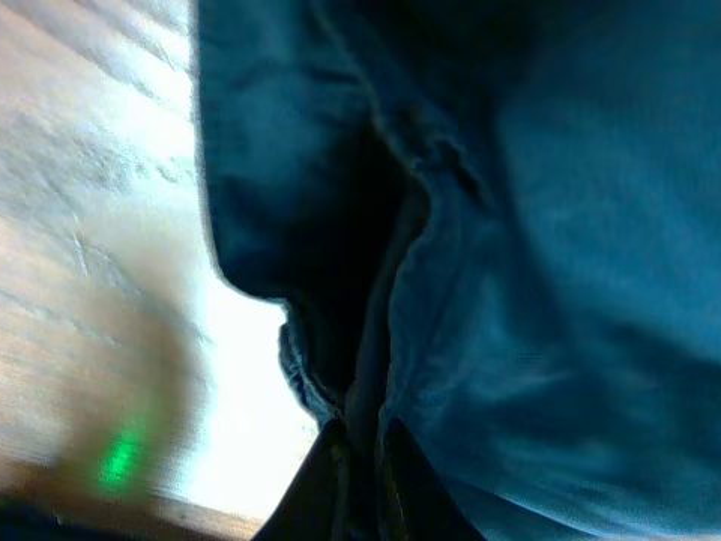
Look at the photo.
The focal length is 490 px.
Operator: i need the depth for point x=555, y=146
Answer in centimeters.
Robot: Its depth is about 12.1 centimeters.
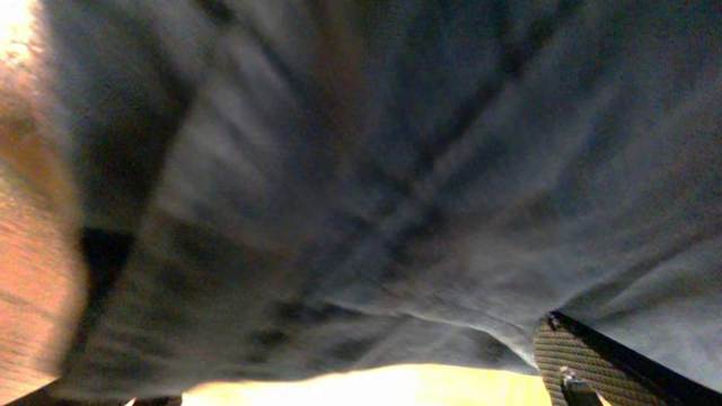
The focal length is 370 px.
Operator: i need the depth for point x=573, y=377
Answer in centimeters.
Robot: Its depth is about 7.8 centimeters.
